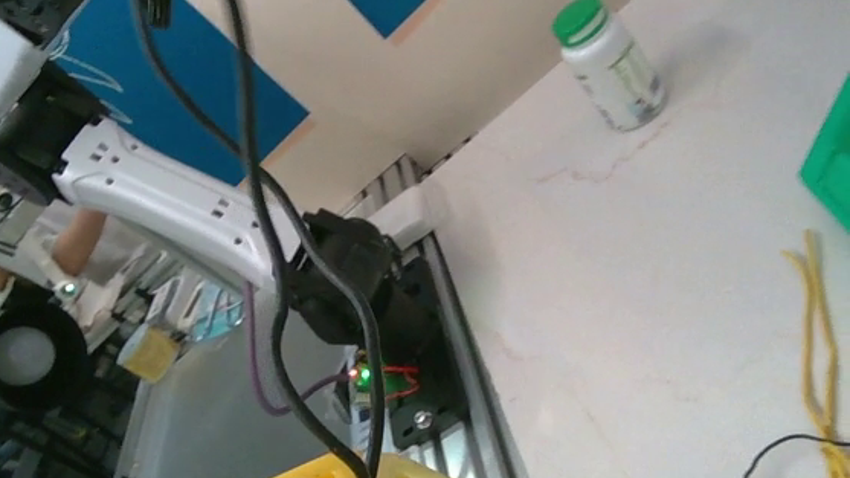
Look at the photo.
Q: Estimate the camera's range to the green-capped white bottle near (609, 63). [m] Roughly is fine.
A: 0.45 m
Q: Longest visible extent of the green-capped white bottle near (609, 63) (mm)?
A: 113 mm
